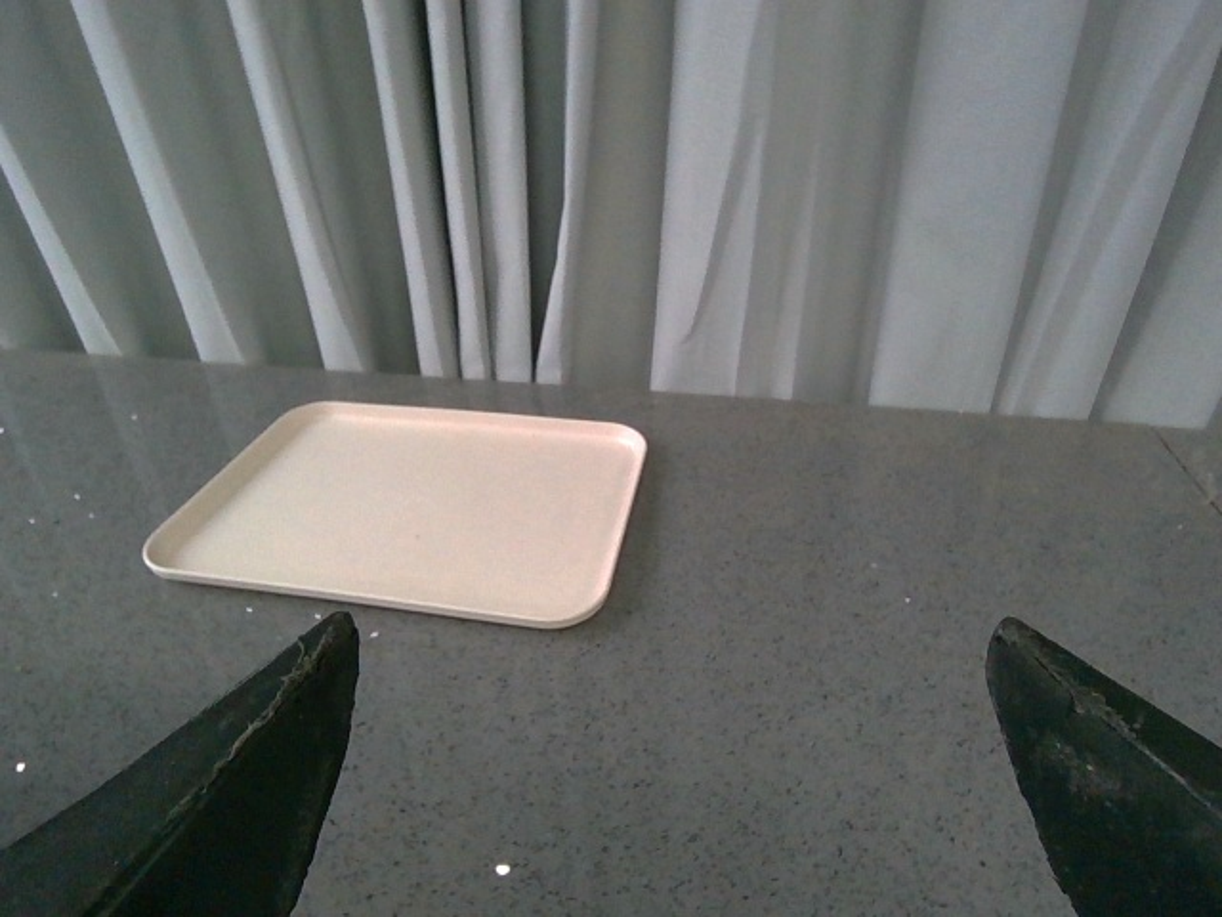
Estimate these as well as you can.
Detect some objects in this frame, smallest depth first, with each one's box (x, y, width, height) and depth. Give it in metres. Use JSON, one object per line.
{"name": "gray curtain", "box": [0, 0, 1222, 426], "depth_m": 0.531}
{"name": "beige plastic tray", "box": [143, 403, 502, 226], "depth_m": 0.534}

